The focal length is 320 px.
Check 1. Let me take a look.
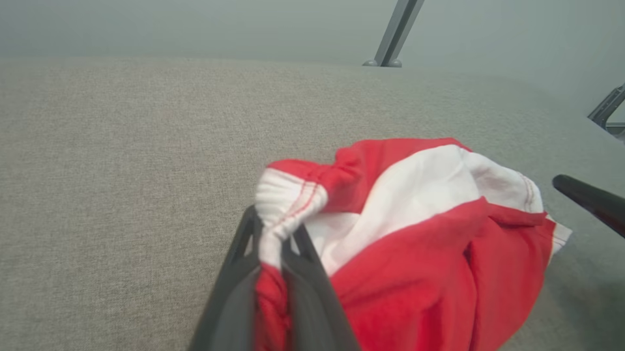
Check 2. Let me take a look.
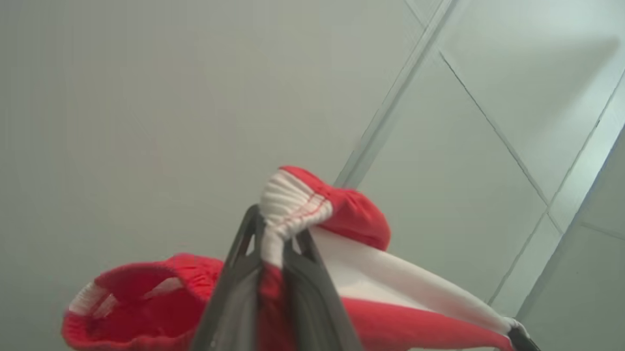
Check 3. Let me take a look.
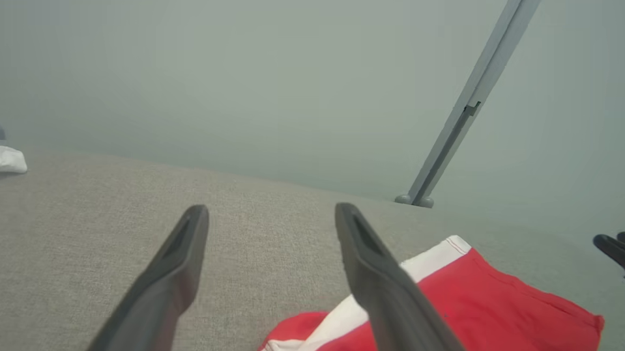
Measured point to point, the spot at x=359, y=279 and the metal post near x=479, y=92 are 30.9 in apart.
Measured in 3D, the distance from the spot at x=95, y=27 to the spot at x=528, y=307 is 29.0 in.
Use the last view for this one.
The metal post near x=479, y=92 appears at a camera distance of 29.5 in.
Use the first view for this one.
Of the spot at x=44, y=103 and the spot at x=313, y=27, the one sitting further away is the spot at x=313, y=27.
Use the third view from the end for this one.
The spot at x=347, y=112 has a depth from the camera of 13.1 in.
